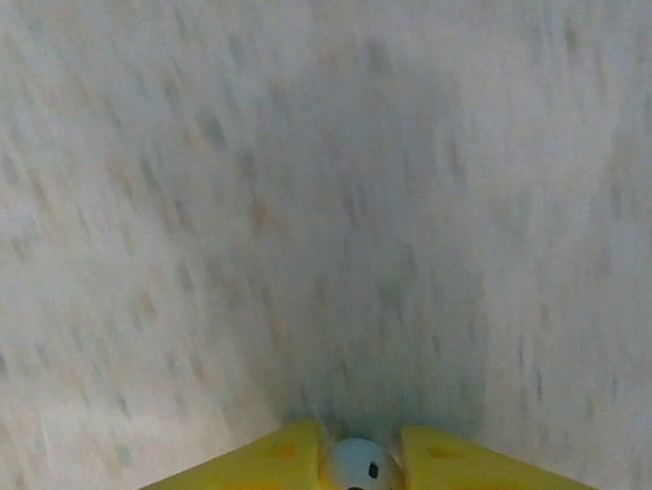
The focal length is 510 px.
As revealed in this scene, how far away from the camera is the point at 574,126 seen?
0.081m

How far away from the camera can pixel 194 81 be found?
82 mm

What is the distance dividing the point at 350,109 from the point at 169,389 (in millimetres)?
58

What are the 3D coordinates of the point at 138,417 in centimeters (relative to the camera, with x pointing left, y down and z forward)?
(3.4, 3.2, 9.4)

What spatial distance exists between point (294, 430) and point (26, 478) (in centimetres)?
5.4

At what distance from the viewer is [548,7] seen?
77mm

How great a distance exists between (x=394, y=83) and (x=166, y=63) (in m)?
0.036

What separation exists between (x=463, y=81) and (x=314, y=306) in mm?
44

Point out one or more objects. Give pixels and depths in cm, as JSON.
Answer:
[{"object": "held earbud", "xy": [363, 475], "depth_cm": 8.1}]

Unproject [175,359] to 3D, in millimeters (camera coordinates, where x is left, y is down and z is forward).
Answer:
(27, 20, 91)

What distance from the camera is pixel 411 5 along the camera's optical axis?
0.256 feet

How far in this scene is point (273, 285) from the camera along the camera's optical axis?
88 mm

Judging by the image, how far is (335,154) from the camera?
8.3cm

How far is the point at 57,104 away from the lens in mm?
83

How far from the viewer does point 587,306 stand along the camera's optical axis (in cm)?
8.7
